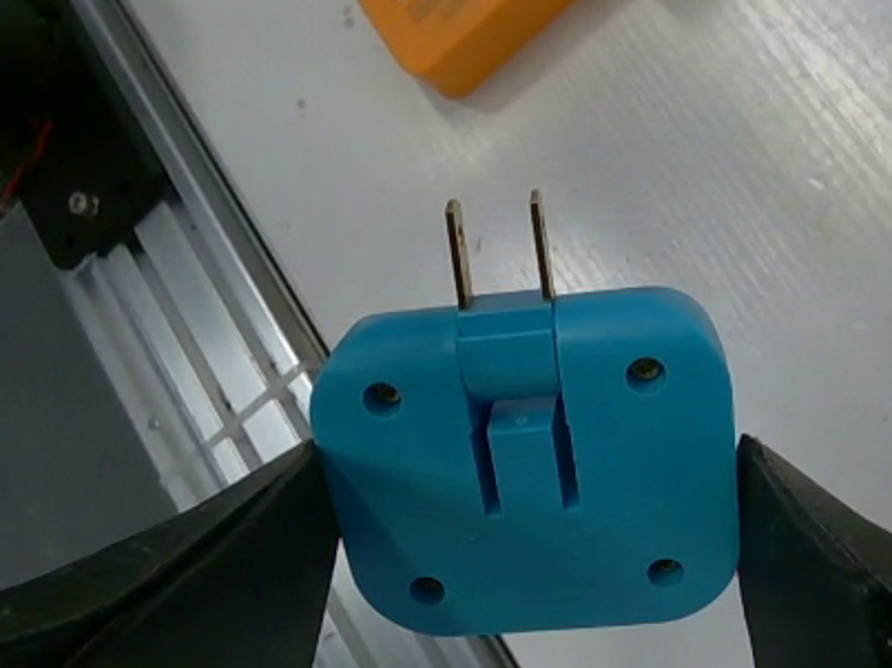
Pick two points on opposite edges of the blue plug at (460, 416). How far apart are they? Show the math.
True span ≈ 6.3 cm
Opposite edges: (312, 427), (732, 398)
Apparent span = √((732 − 312)² + (427 − 398)²) = 421 px
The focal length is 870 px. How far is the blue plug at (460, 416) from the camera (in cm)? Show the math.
Depth = focal length × true span ÷ apparent span = 870 × 6.3 ÷ 421 = 13.0 cm
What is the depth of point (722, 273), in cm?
29.9
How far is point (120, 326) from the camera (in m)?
0.39
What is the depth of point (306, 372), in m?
0.36
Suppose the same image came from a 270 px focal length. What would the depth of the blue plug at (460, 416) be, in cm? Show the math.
Depth = focal length × true span ÷ apparent span = 270 × 6.3 ÷ 421 = 4.0 cm
